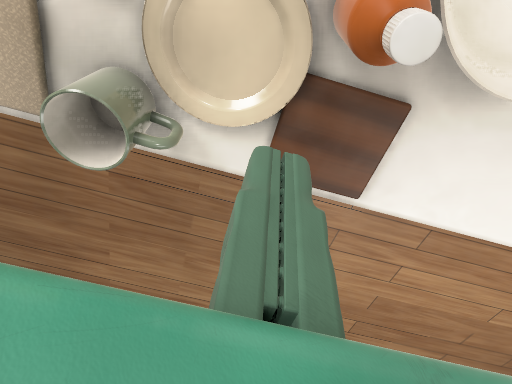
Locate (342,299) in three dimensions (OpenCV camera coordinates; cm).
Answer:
(45.4, 56.5, 166.3)

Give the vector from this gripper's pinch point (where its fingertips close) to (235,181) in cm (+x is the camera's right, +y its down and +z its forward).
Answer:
(-9.1, -2.4, 113.0)

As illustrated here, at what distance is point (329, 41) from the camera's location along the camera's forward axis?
0.28 meters

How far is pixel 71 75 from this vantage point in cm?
31.7

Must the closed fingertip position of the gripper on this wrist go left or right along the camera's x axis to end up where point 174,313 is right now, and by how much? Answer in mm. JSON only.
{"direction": "left", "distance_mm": 21}

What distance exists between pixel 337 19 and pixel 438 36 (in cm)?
10.5

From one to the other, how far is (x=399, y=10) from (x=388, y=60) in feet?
0.13

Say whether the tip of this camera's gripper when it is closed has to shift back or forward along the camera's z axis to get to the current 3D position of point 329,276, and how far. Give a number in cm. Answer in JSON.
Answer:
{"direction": "back", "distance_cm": 6.8}

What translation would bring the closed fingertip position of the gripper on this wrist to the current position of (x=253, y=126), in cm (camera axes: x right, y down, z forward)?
(-1.2, -5.1, 19.1)

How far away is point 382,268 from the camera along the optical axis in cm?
150.7

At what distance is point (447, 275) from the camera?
1.50m

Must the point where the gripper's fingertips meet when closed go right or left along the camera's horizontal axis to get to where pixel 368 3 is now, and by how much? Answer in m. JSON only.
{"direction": "right", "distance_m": 0.059}

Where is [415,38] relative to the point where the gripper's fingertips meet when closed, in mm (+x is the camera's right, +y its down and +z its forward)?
(72, -60, 17)

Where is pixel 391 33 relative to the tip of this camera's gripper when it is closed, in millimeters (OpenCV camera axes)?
(60, -63, 18)

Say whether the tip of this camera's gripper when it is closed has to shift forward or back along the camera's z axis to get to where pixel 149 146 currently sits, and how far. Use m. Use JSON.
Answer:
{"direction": "forward", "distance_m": 0.134}

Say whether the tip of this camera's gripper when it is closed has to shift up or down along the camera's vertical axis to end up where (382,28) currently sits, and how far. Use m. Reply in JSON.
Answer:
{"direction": "up", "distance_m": 0.073}

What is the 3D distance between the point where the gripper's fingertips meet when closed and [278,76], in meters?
0.18

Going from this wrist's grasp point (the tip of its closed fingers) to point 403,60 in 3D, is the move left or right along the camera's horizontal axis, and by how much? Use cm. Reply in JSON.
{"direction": "right", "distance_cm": 6.9}

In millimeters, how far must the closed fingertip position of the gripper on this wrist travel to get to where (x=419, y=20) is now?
99

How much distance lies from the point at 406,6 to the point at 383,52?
2.6 cm
